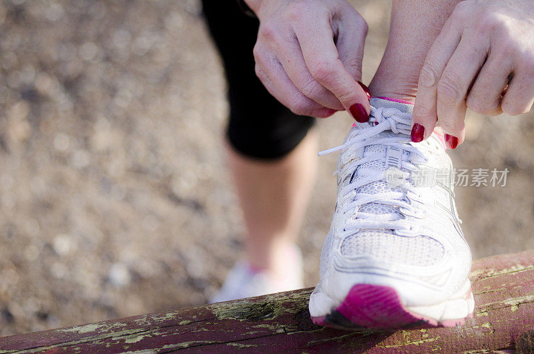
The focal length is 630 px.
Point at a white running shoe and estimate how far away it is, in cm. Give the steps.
Position in the image: (394, 232)
Endpoints: (392, 102), (394, 326)
Apparent span = √((394 − 392)² + (326 − 102)²) = 224 px
True span ≈ 15.1 cm
Depth = focal length × true span ÷ apparent span = 630 × 15.1 ÷ 224 = 42.5 cm
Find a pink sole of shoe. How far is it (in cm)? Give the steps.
Position in the image: (377, 312)
Endpoints: (312, 317), (470, 316)
Apparent span = √((470 − 312)² + (317 − 316)²) = 158 px
True span ≈ 9.6 cm
Depth = focal length × true span ÷ apparent span = 630 × 9.6 ÷ 158 = 38.3 cm
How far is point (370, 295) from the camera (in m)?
0.38
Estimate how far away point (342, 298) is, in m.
0.39
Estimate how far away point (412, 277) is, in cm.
39.2
